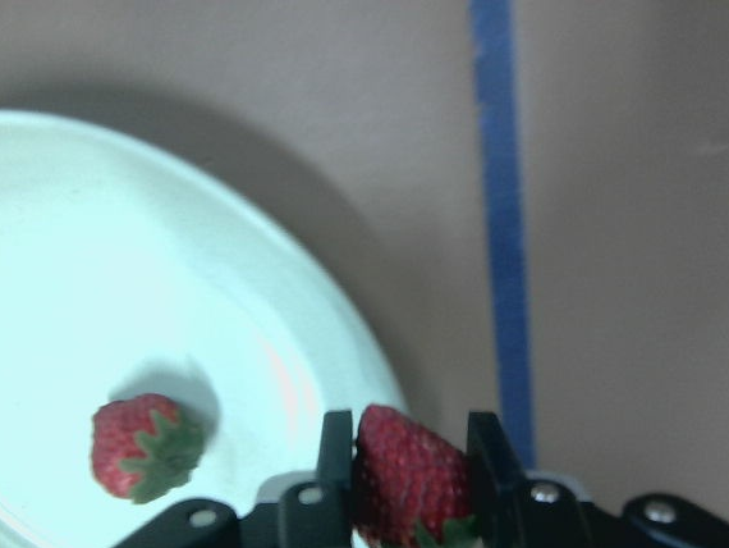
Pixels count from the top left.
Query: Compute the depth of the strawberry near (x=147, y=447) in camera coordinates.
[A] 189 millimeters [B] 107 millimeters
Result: A
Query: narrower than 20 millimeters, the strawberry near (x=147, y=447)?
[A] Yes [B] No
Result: B
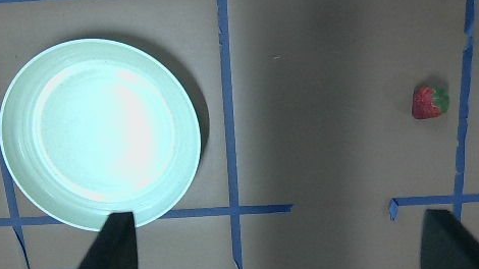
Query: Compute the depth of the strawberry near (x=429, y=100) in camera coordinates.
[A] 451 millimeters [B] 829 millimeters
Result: A
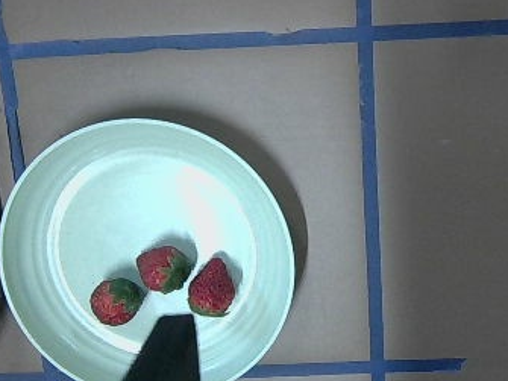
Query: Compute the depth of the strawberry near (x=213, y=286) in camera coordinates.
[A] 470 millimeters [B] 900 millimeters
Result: A
